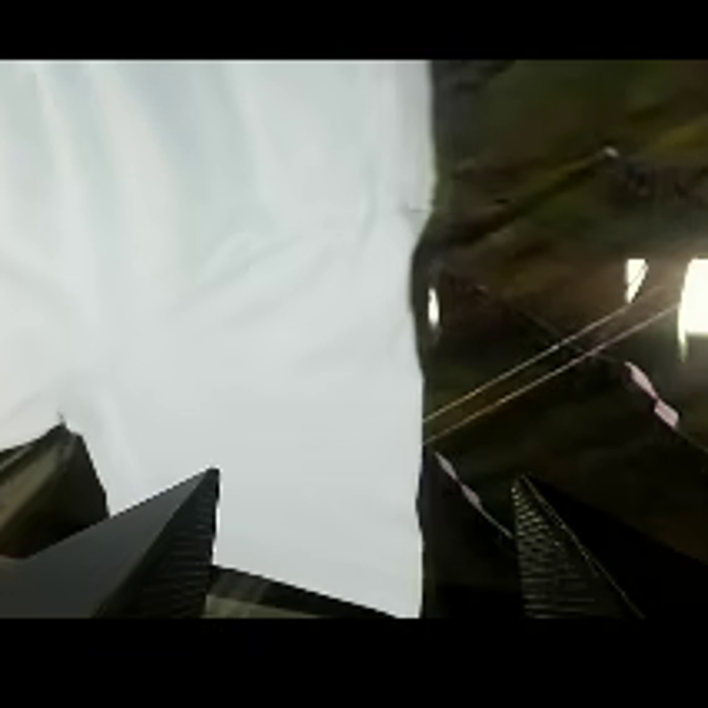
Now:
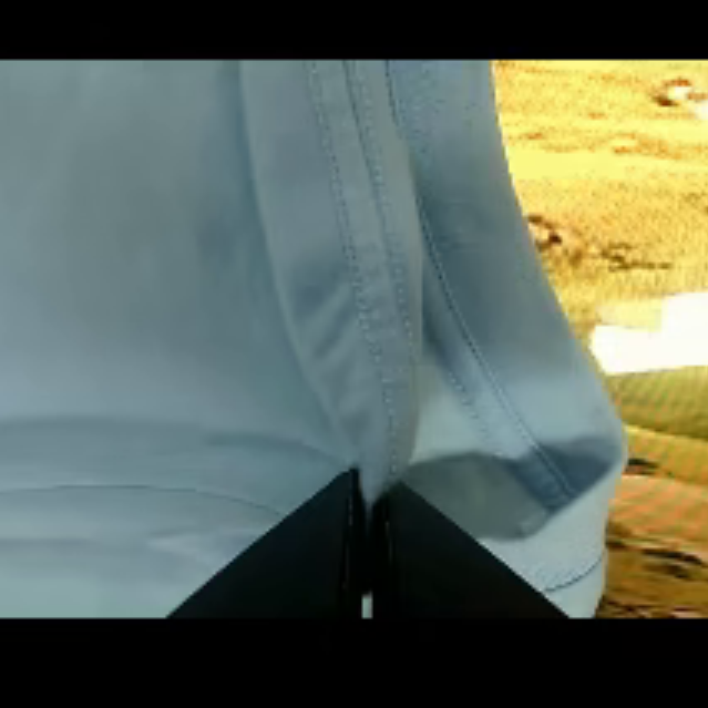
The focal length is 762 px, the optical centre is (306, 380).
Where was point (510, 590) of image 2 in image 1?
on the gripper
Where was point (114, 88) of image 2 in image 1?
out of view
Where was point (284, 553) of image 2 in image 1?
on the gripper
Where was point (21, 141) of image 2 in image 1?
out of view
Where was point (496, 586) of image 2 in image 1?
on the gripper
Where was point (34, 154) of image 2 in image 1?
out of view
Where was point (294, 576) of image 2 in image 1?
on the gripper
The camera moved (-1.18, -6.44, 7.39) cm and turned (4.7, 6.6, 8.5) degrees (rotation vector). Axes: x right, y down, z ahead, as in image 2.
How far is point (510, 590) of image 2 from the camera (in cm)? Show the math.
Same point in image 1: it moves with the camera, so can't triangulate
Estimated depth ≈ 10.7 cm
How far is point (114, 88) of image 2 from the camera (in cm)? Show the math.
Same point in image 1: out of view, so can't triangulate
Estimated depth ≈ 15.6 cm
